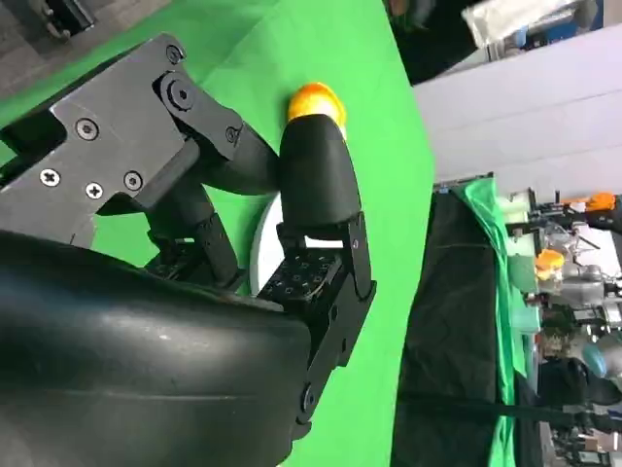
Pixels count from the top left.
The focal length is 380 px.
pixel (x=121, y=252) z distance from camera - 259 mm
